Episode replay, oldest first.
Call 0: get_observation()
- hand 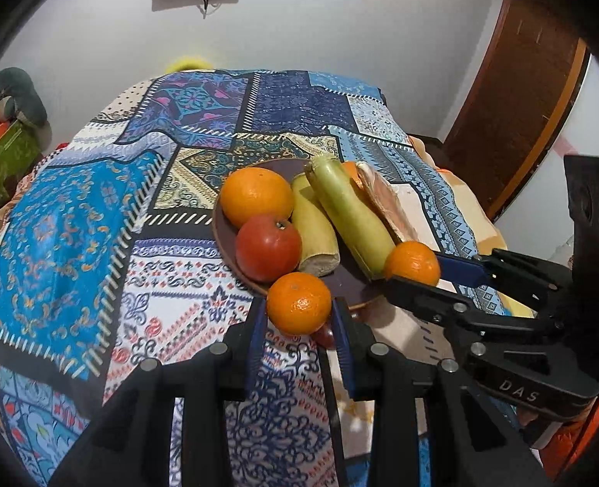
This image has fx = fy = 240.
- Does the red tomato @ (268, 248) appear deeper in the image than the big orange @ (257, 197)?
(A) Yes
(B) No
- (B) No
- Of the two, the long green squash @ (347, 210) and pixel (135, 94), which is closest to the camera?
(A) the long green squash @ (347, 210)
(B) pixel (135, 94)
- (A) the long green squash @ (347, 210)
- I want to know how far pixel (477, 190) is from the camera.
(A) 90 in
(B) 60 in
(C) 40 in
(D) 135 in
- (B) 60 in
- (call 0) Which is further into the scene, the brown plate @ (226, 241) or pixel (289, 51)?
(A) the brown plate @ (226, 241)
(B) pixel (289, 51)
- (B) pixel (289, 51)
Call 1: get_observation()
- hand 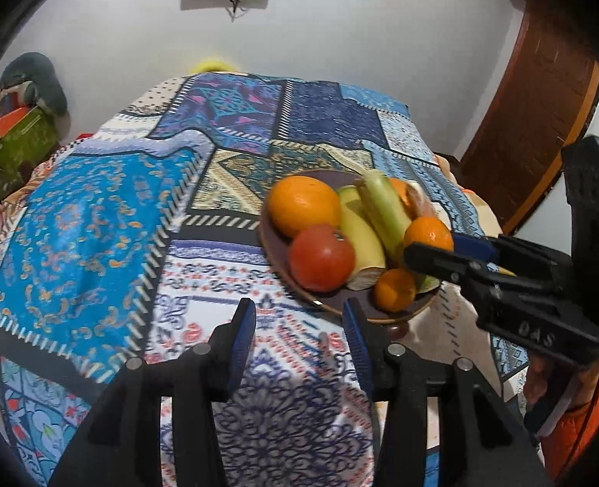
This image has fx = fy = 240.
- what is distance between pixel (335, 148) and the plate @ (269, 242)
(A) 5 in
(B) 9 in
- (B) 9 in
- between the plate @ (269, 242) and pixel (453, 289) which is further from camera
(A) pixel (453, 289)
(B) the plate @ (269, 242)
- (A) pixel (453, 289)
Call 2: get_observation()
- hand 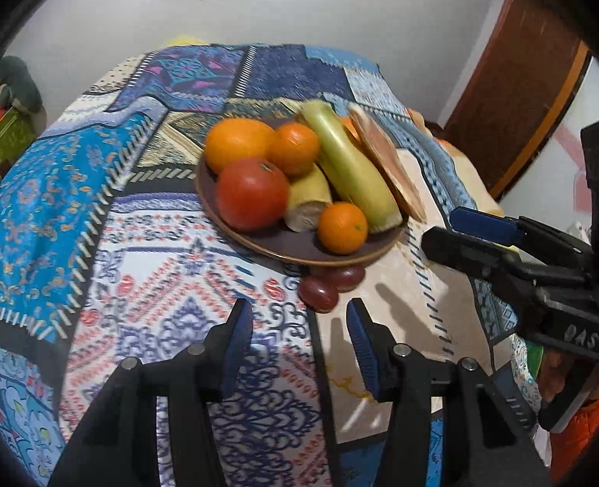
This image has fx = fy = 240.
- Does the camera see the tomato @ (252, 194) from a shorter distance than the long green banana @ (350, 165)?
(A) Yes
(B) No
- (A) Yes
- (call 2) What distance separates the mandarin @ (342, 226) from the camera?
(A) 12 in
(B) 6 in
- (B) 6 in
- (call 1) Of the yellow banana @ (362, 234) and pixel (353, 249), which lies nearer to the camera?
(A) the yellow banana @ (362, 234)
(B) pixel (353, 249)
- (B) pixel (353, 249)
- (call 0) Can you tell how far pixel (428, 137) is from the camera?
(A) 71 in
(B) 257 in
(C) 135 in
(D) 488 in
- (A) 71 in
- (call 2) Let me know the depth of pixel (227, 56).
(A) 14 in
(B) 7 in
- (A) 14 in
